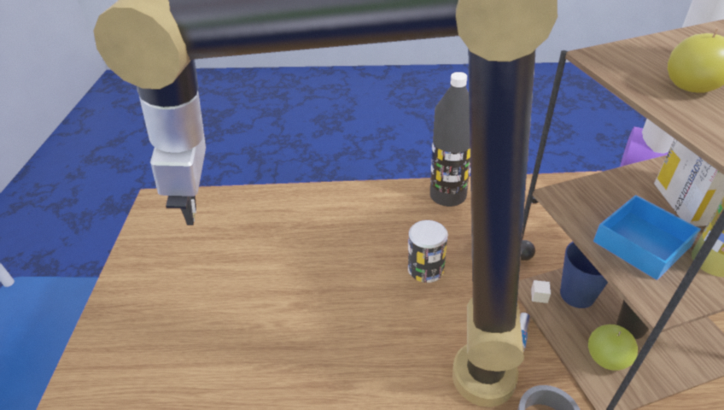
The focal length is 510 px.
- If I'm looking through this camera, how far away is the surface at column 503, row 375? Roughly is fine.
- 834 mm
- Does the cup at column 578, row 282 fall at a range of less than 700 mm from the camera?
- No
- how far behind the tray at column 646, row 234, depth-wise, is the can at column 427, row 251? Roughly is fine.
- 205 mm
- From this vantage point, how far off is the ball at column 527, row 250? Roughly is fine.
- 1038 mm
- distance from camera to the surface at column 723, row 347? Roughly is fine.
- 893 mm
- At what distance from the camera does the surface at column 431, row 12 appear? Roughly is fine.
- 437 mm
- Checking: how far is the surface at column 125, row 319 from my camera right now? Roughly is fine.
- 1000 mm
